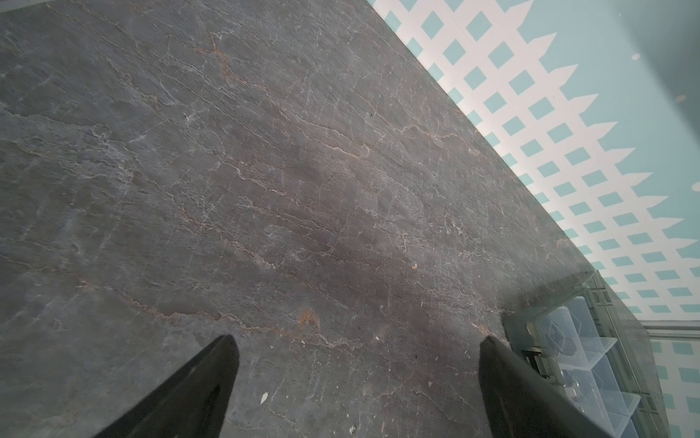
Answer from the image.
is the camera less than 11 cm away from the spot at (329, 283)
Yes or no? no
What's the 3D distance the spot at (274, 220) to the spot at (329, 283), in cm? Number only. 7.5
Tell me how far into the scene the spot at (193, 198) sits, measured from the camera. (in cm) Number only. 19.7
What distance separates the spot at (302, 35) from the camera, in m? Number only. 0.318
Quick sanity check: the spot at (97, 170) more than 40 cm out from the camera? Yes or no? no
